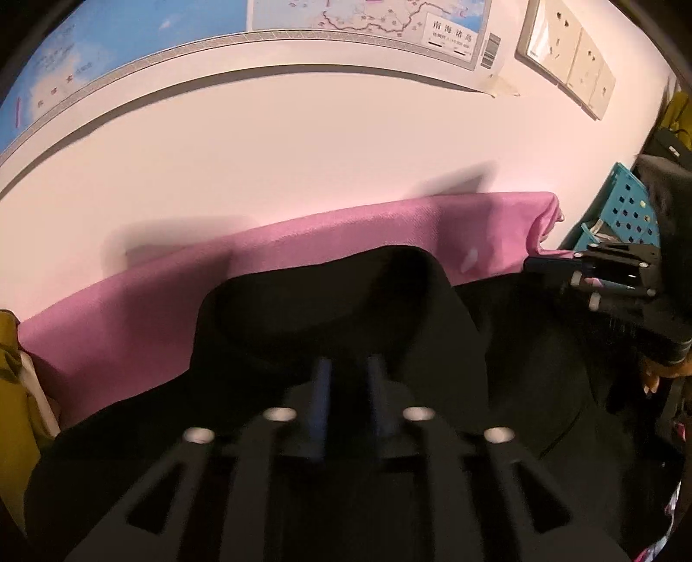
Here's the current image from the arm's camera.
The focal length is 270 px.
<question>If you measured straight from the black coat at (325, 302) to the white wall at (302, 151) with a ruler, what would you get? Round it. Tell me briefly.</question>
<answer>Just about 9 centimetres.</answer>
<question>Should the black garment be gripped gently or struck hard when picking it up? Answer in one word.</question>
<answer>Gently</answer>
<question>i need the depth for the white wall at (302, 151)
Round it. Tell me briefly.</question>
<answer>I'd say 14 centimetres.</answer>
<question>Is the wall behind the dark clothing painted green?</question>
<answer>No, it's white.</answer>
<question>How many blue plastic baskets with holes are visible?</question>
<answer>Just one</answer>
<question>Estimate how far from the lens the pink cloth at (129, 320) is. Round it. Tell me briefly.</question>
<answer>The depth is 14 centimetres.</answer>
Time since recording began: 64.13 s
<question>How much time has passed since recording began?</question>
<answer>64.13 s</answer>
